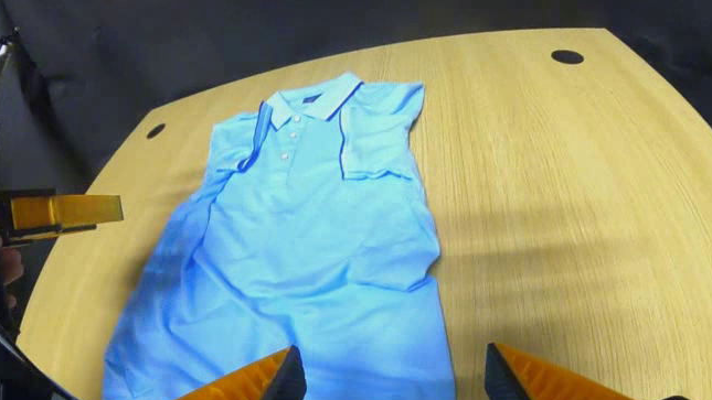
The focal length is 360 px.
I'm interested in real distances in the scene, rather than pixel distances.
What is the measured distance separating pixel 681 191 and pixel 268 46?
735 millimetres

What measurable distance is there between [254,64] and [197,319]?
0.602m

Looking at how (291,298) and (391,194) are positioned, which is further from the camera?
(391,194)

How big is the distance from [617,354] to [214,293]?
36.6 centimetres

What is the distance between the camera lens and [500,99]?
416 millimetres

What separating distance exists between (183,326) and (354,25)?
609mm

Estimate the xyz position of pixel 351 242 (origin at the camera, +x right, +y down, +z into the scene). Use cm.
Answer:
(-0.4, 4.6, 32.8)

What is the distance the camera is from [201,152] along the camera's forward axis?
54.7 cm

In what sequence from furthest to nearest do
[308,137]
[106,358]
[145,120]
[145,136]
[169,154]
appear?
[145,120]
[145,136]
[169,154]
[308,137]
[106,358]

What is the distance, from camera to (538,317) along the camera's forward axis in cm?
22.5

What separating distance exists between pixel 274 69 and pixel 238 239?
1.625 ft

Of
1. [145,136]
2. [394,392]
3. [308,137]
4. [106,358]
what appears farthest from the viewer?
[145,136]

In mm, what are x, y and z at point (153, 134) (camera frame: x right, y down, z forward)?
(-461, -166, 694)

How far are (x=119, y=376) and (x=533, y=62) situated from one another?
29.03 inches

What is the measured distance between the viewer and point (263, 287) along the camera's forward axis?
1.049ft

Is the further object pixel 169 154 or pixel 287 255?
pixel 169 154

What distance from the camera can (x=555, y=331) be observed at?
213 millimetres

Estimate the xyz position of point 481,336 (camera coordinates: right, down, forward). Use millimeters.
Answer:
(92, 116, 231)

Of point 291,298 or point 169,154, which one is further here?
point 169,154

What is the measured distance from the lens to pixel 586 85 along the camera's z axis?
1.273ft

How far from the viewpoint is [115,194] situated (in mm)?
568

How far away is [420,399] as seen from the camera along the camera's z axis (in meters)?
0.211

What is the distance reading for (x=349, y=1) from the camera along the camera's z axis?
537mm
